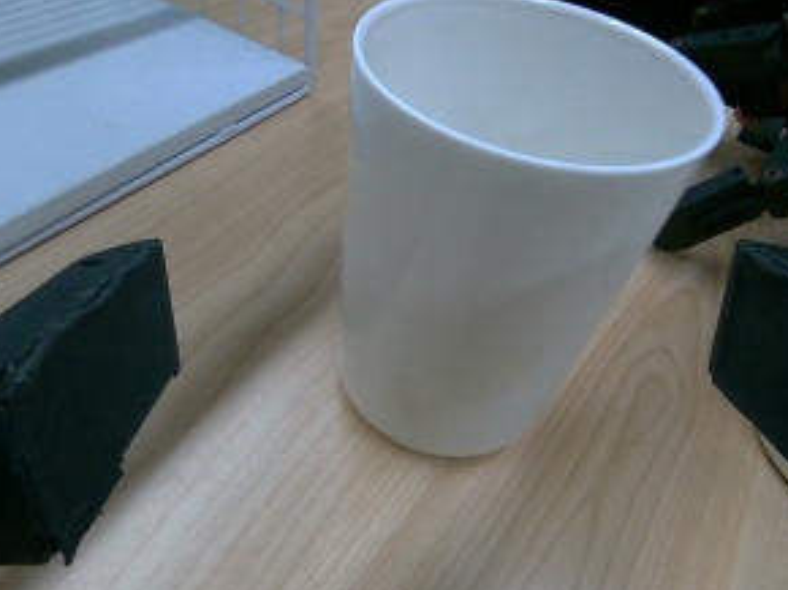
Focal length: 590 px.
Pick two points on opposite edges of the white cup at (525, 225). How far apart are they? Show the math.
Physical span ≈ 6.3 cm
Opposite edges: (346, 216), (656, 232)
Span in pixels = √((656 − 346)² + (232 − 216)²) = 310 px
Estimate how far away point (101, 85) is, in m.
0.245
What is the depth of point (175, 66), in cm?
26.3
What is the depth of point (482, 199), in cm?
10.1
